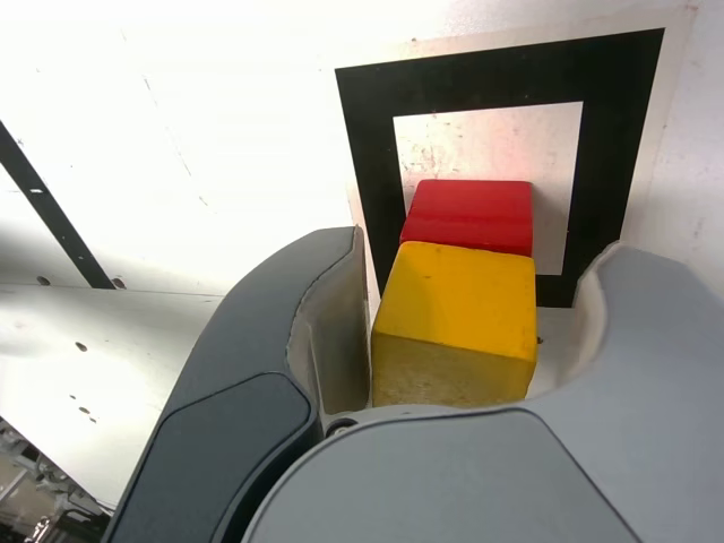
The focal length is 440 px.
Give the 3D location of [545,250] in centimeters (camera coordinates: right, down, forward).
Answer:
(7.4, -0.9, 17.4)

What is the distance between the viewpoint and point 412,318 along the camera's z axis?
0.113 metres

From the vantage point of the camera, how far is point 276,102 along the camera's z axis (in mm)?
164

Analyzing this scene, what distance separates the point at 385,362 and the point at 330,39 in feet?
0.348

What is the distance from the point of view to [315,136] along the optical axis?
0.169 m

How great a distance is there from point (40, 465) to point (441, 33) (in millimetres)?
3632

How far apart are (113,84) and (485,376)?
0.180 metres

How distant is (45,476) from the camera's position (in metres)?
2.877

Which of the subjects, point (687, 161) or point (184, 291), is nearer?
point (687, 161)

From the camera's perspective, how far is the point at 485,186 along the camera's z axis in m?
0.159

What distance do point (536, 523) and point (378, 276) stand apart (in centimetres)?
16.1

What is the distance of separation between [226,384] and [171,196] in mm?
161

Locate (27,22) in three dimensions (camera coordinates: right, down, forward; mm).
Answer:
(-129, -97, 171)

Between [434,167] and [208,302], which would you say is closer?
[434,167]

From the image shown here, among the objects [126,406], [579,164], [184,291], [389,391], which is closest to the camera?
[389,391]

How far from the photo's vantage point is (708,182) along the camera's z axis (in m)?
0.143

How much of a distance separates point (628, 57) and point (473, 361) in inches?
3.93

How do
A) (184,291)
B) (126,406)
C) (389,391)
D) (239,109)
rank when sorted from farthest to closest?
1. (126,406)
2. (184,291)
3. (239,109)
4. (389,391)

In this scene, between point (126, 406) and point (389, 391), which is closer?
point (389, 391)

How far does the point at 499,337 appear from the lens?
0.106 m

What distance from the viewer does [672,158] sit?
0.141 m

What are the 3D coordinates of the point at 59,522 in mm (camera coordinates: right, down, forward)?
(-1970, 1646, 2884)

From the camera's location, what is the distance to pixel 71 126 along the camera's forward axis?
197 mm
